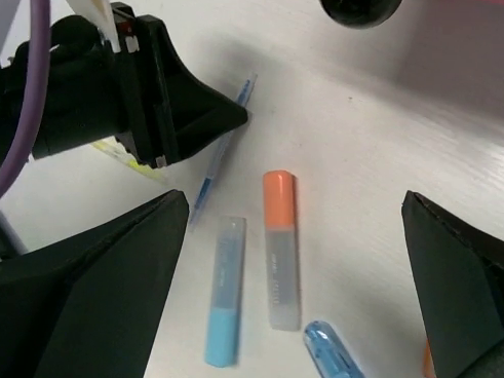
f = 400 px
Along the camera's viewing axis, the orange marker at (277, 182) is 308 mm out.
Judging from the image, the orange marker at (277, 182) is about 120 mm long.
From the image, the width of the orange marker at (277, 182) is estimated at 23 mm.
